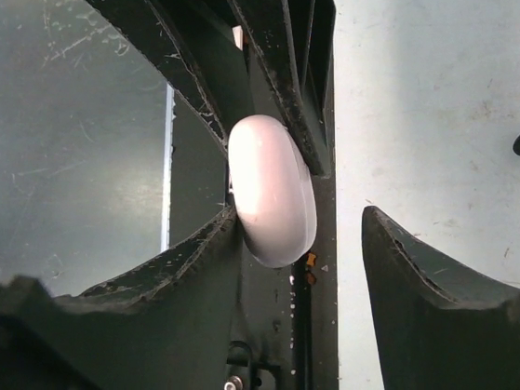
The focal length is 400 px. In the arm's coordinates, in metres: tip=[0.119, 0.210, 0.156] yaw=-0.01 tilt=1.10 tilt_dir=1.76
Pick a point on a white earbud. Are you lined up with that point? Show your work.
White earbud: at (268, 168)
Going straight down, the gripper lands at: (301, 215)
Error right in the image ≈ -0.001 m
Error up in the image ≈ 0.014 m
Image right, in the arm's axes = (cos(yaw), sin(yaw)) = (cos(-0.01), sin(-0.01)) = (1.000, -0.010)
Image up, in the arm's axes = (-sin(yaw), cos(yaw)) = (0.010, 1.000)
Move = error right × image right + error up × image up = -0.001 × (1.000, -0.010) + 0.014 × (0.010, 1.000) = (-0.001, 0.014) m
Target = tip + move = (0.119, 0.210) + (-0.001, 0.014) = (0.118, 0.224) m
Length of the move = √((-0.001)² + 0.014²) = 0.014 m
Lined up (within 0.02 m)? 0.014 < 0.02, so yes
